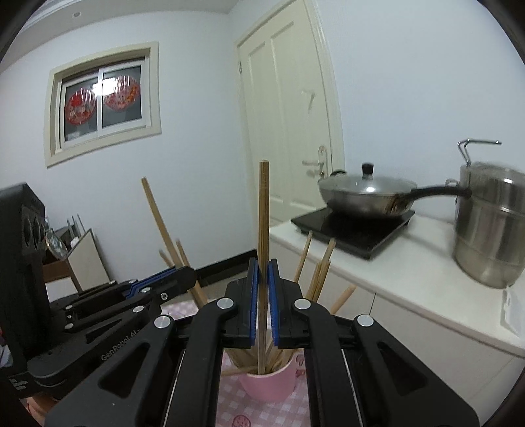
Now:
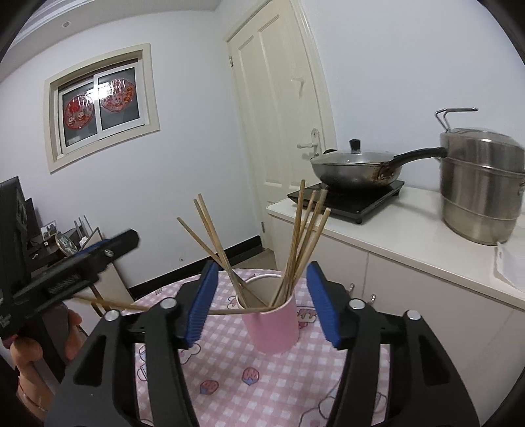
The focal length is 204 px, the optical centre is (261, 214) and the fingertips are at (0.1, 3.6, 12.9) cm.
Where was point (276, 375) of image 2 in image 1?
[268, 424]
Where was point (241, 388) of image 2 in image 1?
out of view
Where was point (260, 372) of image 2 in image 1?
[252, 420]
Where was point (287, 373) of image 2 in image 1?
[281, 424]
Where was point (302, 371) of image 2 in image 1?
[296, 422]
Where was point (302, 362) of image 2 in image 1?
[297, 413]
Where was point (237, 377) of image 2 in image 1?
[226, 423]
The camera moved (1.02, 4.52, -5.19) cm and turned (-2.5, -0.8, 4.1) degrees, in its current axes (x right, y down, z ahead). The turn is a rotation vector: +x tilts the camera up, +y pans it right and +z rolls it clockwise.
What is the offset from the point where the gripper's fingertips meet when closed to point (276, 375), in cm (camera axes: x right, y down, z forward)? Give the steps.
Match in image 1: (268, 424)
Lens distortion: too large to triangulate
Depth by eye ≈ 22.3 cm
Right of the camera ≈ 2.1 cm
Down from the camera ≈ 23.1 cm
Offset = (right, down, depth) − fingertips = (2.1, 23.1, 22.3) − (0.1, 3.6, 12.9) = (2.0, 19.5, 9.4) cm
Between the fingers? no
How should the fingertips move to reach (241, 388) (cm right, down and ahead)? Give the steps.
Match in image 1: out of view, so can't triangulate
Depth by eye ≈ 20.8 cm
Right of the camera ≈ -2.8 cm
Down from the camera ≈ 24.5 cm
Offset = (right, down, depth) − fingertips = (-2.8, 24.5, 20.8) − (0.1, 3.6, 12.9) = (-2.9, 20.9, 7.9) cm
Between the fingers? no
